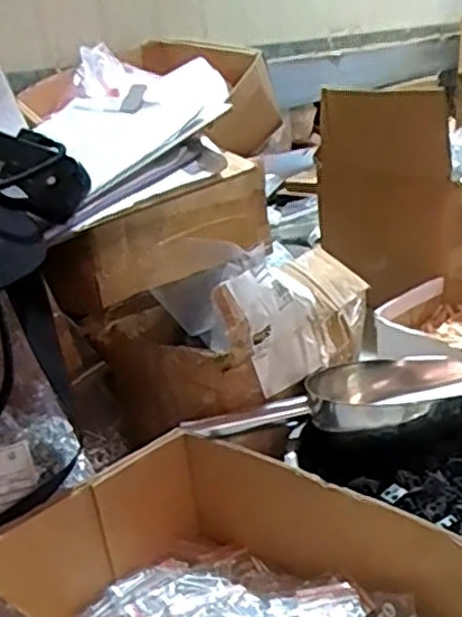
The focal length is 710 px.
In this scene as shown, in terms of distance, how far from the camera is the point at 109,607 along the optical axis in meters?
0.489

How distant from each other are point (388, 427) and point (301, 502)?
9.7 centimetres

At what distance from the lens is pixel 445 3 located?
5.323 feet

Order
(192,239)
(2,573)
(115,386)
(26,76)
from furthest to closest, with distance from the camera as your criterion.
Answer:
(26,76), (192,239), (115,386), (2,573)

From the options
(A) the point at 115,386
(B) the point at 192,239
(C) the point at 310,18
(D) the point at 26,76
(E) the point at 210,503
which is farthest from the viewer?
(C) the point at 310,18

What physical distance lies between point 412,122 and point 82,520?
60.1 centimetres

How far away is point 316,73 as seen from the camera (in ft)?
4.284

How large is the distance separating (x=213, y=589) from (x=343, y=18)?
3.877 feet

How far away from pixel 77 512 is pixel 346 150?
2.080 ft

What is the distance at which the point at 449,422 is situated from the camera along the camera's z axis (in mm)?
549

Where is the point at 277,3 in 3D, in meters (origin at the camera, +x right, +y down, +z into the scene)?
(0.080, -0.498, 1.232)

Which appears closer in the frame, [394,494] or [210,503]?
[394,494]

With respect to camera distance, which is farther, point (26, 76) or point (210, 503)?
point (26, 76)

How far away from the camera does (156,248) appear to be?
2.367 ft

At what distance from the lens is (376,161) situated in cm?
91.3

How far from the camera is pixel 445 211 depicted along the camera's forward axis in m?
0.872

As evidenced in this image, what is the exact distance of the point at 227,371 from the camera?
56.8 cm

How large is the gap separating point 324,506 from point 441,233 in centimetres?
51.4

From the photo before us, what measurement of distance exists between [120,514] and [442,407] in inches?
10.30

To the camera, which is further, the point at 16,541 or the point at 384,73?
the point at 384,73

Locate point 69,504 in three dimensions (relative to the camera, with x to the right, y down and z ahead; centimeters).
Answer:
(-11.0, 13.4, 47.7)

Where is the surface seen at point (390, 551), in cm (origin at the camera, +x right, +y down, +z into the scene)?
(10.1, 15.4, 42.9)

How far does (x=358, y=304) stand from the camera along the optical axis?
2.190 feet
